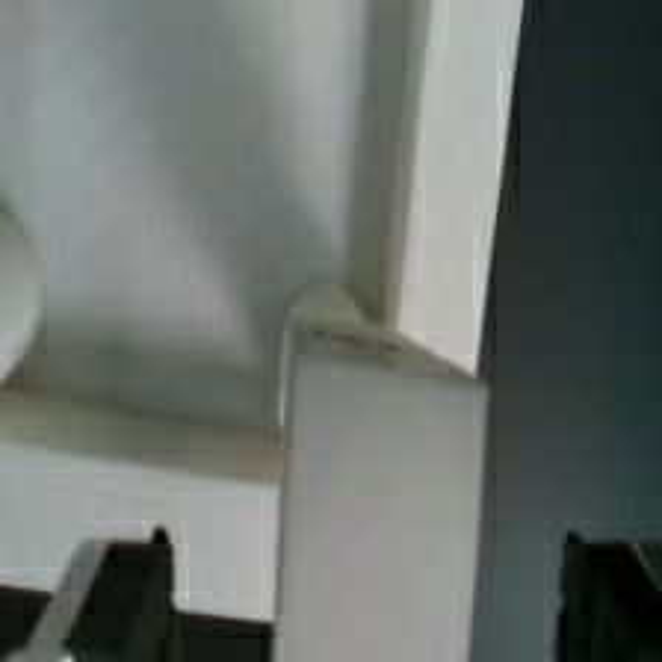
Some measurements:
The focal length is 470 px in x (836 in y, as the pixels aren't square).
[request] What's the z-distance of pixel (299, 367) from the camera?
[reply] 7.0 cm
[request] Estimate the distance from the camera to pixel (270, 33).
[reply] 15.5 cm
[request] i need the depth for pixel (75, 359)
[reply] 16.3 cm
[request] Estimate the distance from the camera to pixel (161, 223).
[reply] 16.0 cm
[request] What's the distance from my viewpoint to pixel (282, 329)?
[reply] 16.8 cm
[request] Please report the distance between the lens and pixel (367, 155).
[reply] 16.3 cm
[request] Not the pixel distance, the real one: how far is pixel (367, 155) from pixel (110, 356)?
[reply] 9.8 cm
[request] what is distance of pixel (110, 356) to the camera
[reply] 16.4 cm
